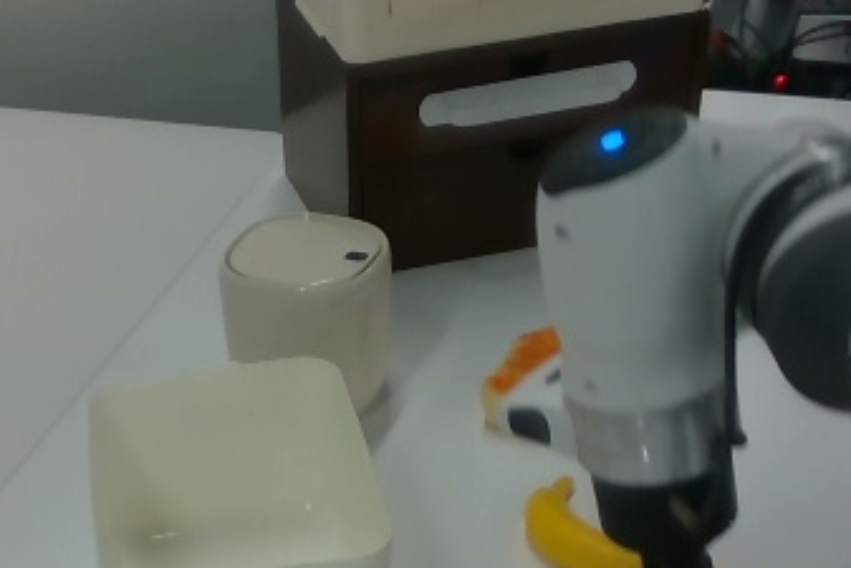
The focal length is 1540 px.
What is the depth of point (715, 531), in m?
0.82
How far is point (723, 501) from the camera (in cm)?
81.9
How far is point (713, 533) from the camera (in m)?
0.82
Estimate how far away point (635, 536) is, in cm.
82.9
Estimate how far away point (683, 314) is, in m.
0.74
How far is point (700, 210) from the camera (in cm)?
72.6
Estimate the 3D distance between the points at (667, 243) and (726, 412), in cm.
11.0
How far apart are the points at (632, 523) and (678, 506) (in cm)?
2.6
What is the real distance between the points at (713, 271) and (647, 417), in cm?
7.9
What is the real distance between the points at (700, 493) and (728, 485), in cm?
2.4
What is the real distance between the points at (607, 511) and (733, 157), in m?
0.20
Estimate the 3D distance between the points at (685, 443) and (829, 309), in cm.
13.1
